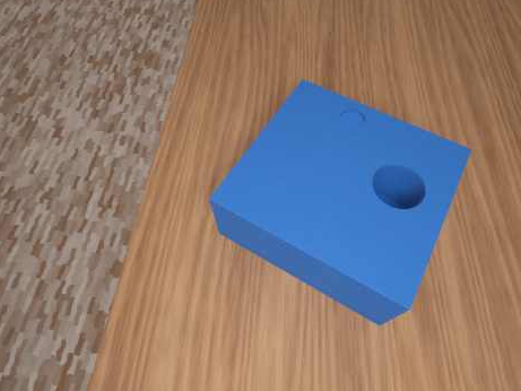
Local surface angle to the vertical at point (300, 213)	90 deg
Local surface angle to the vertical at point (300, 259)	0 deg
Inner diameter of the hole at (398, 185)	0.04m
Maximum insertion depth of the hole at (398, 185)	0.05m
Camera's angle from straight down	30 deg
